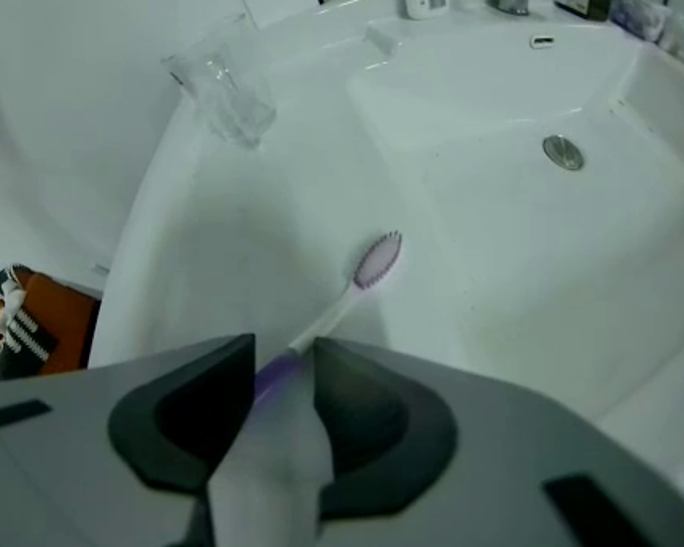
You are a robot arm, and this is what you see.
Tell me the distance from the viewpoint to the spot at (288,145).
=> 17.8cm
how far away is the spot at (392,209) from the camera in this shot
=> 14.6cm
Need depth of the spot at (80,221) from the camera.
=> 43.1cm
